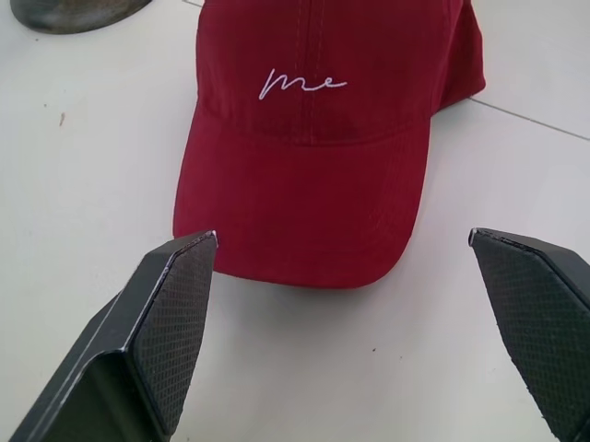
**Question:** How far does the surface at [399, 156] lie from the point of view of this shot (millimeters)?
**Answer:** Roughly 182 millimeters.

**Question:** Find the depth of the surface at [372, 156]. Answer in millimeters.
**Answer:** Roughly 177 millimeters from the viewpoint.

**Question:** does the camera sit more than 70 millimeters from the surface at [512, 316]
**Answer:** yes

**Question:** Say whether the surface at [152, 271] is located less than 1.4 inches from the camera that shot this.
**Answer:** no

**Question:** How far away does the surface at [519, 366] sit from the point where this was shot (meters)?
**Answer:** I'd estimate 0.080 meters.

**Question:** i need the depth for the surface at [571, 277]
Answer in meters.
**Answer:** About 0.066 meters from the camera.

